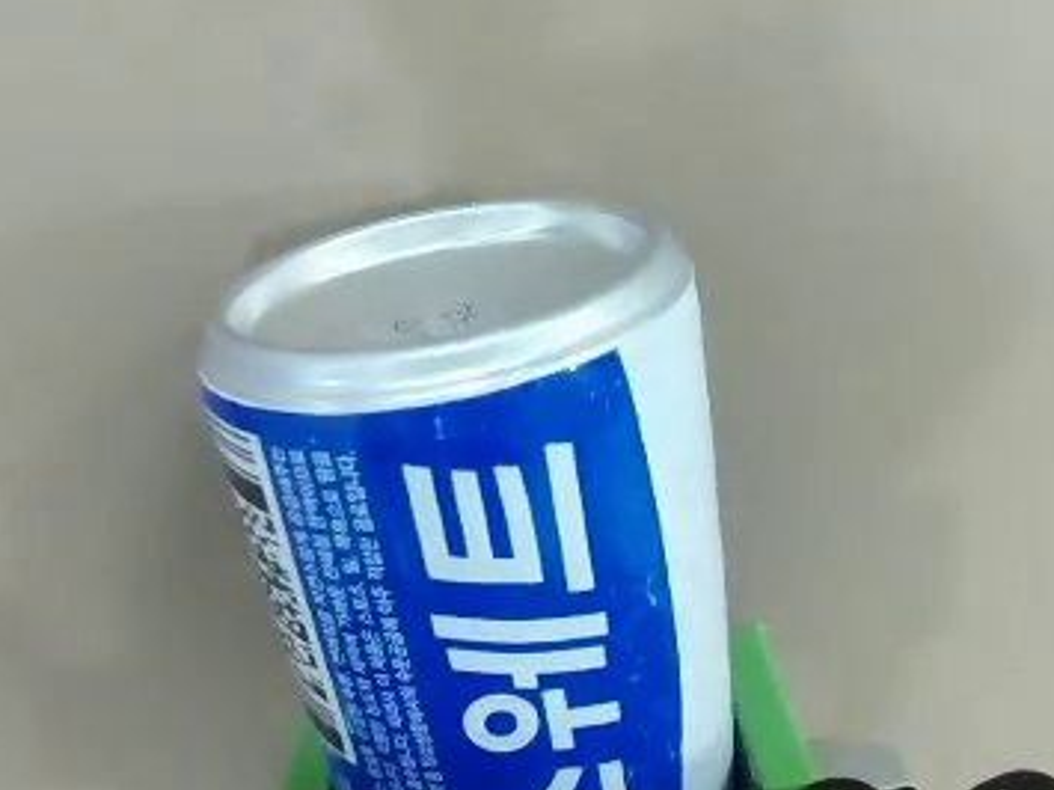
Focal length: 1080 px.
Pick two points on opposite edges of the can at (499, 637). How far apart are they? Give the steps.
True span ≈ 4.7 cm
Endpoints: (296, 674), (723, 597)
Span in the image = √((723 − 296)² + (674 − 597)²) = 434 px
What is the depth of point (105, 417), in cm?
14.1
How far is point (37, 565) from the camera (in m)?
0.148
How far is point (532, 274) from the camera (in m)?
0.105
